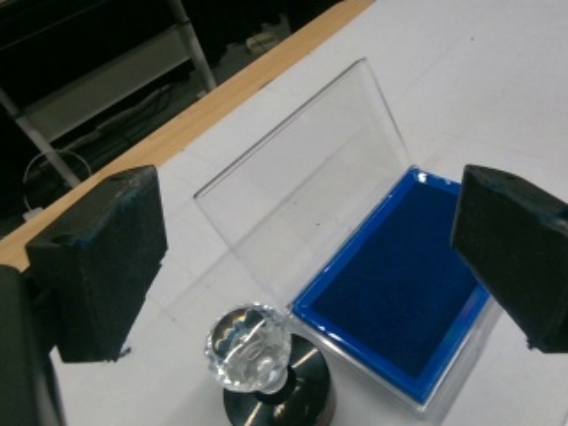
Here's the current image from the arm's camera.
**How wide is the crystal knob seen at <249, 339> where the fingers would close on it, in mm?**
My estimate is 32 mm.

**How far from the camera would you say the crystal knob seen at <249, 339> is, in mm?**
It's 145 mm away.

